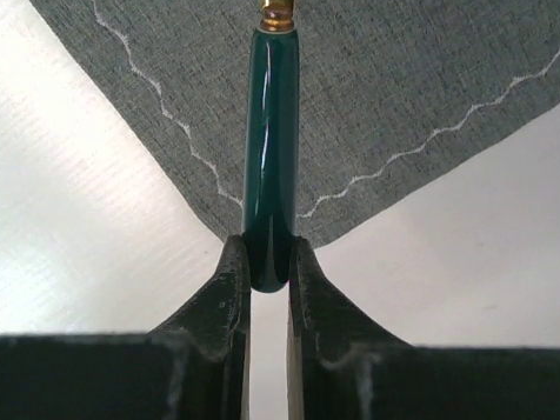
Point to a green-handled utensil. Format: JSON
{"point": [272, 147]}
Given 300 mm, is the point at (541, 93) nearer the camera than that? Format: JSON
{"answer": true}
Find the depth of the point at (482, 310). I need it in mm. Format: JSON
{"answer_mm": 273}
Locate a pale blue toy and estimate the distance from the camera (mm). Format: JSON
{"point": null, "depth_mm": null}
